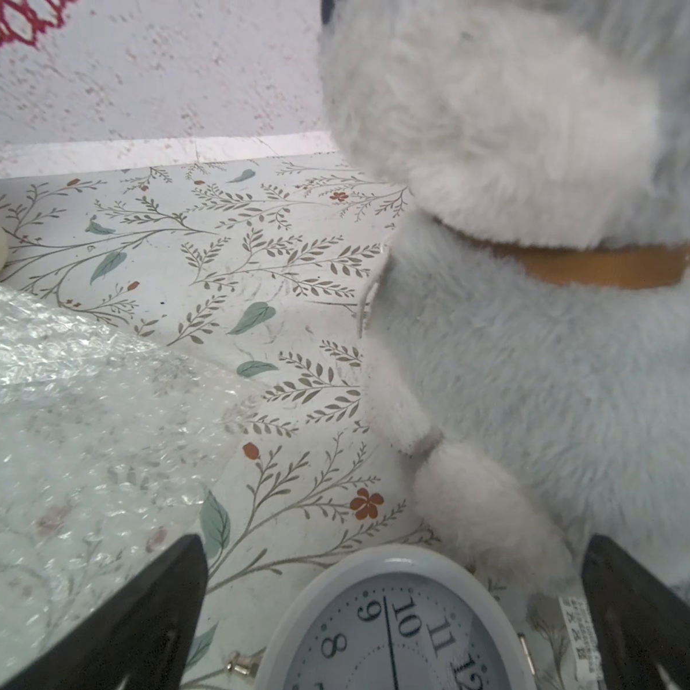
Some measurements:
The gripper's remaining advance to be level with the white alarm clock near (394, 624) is 1.1 centimetres.
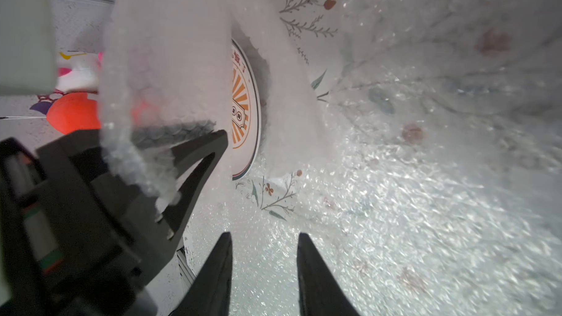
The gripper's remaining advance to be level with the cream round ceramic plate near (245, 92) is 18.0 centimetres.
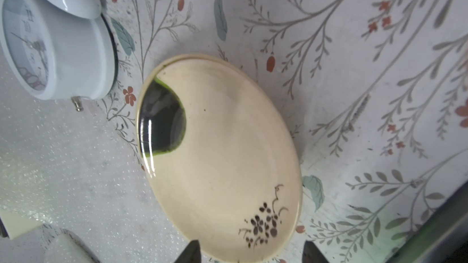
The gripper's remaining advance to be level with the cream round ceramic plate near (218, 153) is 7.3 centimetres.
